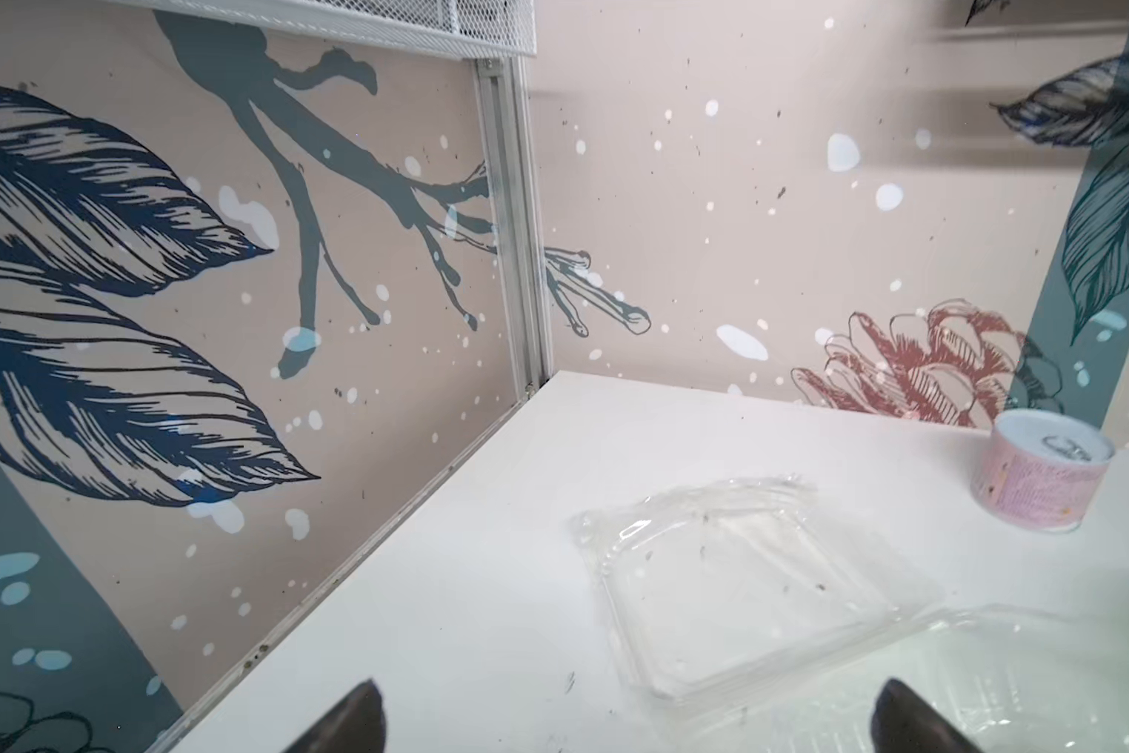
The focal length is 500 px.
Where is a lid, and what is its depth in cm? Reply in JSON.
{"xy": [740, 576], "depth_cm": 35.5}
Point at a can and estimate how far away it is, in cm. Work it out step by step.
Location: (1046, 459)
Opposite edges: (1022, 526), (1063, 415)
Apparent span = √((1063 - 1022)² + (526 - 415)²) = 118 px
True span ≈ 9.2 cm
Distance = focal length × true span / apparent span = 500 × 9.2 / 118 = 39.0 cm
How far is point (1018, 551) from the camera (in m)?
0.37
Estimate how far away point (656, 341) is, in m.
0.63
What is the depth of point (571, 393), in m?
0.59
